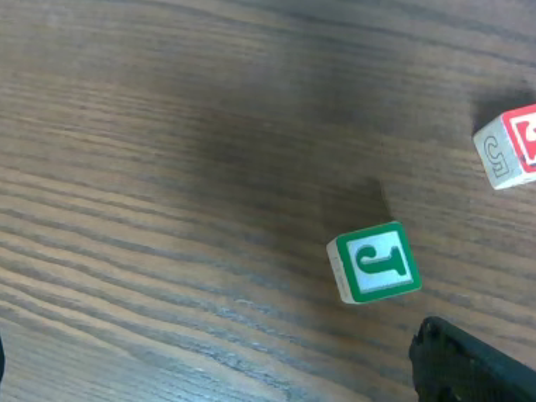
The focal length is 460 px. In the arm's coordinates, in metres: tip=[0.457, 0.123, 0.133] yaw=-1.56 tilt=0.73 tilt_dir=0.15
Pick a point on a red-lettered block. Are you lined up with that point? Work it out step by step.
Red-lettered block: at (532, 145)
Where the gripper would land, going straight down: (232, 323)
Offset right in the picture ≈ 0.135 m
Offset up in the picture ≈ 0.078 m
Picture right, in the arm's axes = (cos(yaw), sin(yaw)) = (cos(-1.56), sin(-1.56)) = (0.011, -1.000)
Picture up, in the arm's axes = (-sin(yaw), cos(yaw)) = (1.000, 0.011)
Move = offset right · picture right + offset up · picture up = 0.135 · (0.011, -1.000) + 0.078 · (1.000, 0.011) = (0.079, -0.134) m
Target = tip + move = (0.457, 0.123) + (0.079, -0.134) = (0.536, -0.011) m
Distance to move = √(0.079² + (-0.134)²) = 0.156 m
Lined up (within 0.02 m)? 0.156 ≥ 0.02, so no
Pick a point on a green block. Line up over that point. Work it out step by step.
Green block: at (370, 253)
Where the gripper would land, going straight down: (232, 323)
Offset right in the picture ≈ 0.062 m
Offset up in the picture ≈ 0.030 m
Picture right, in the arm's axes = (cos(yaw), sin(yaw)) = (cos(-1.56), sin(-1.56)) = (0.011, -1.000)
Picture up, in the arm's axes = (-sin(yaw), cos(yaw)) = (1.000, 0.011)
Move = offset right · picture right + offset up · picture up = 0.062 · (0.011, -1.000) + 0.030 · (1.000, 0.011) = (0.031, -0.062) m
Target = tip + move = (0.457, 0.123) + (0.031, -0.062) = (0.488, 0.061) m
Distance to move = √(0.031² + (-0.062)²) = 0.069 m
Already lined up (within 0.02 m)? 0.069 ≥ 0.02, so no
